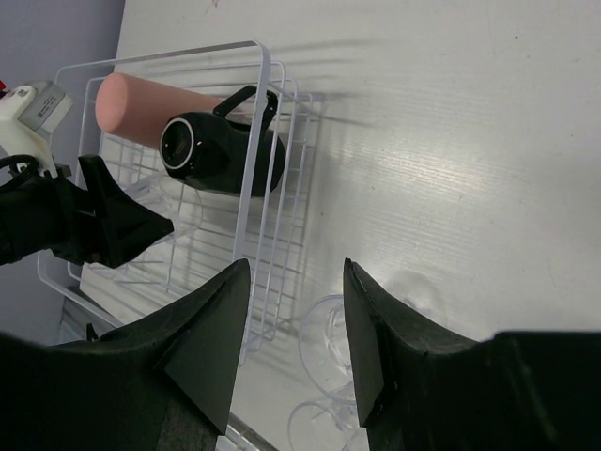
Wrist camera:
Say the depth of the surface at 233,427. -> approx. 46.6 cm
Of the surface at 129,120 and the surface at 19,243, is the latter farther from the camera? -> no
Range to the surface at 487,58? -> approx. 31.1 cm
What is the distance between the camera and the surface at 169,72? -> approx. 56.1 cm
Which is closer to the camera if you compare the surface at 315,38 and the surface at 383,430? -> the surface at 383,430
